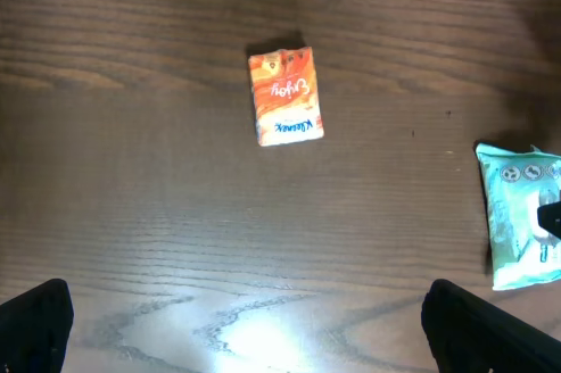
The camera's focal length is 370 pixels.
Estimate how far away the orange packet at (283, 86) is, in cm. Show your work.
Actual size ≈ 7.5 cm
Opposite edges: (279, 50), (291, 141)
Apparent size = √((291 - 279)² + (141 - 50)²) = 92 px
Distance = focal length · actual size / apparent size = 370 · 7.5 / 92 = 30.2 cm
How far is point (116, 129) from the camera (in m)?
0.32
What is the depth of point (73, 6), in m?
0.31
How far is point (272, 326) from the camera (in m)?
0.33
